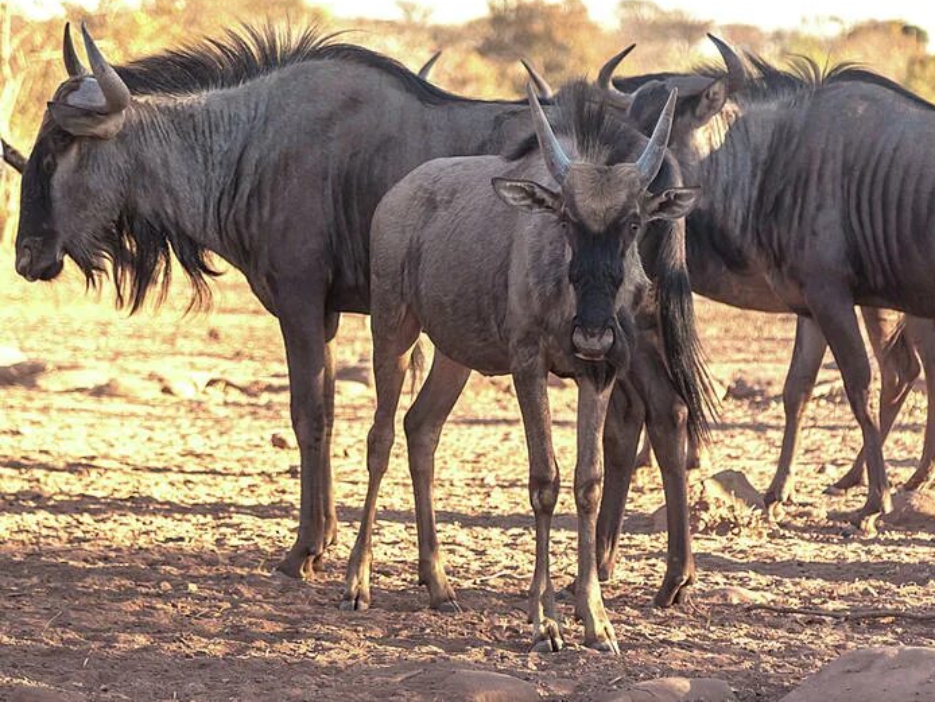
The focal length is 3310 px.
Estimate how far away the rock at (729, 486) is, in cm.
1594.5
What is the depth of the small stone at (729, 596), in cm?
1214.1
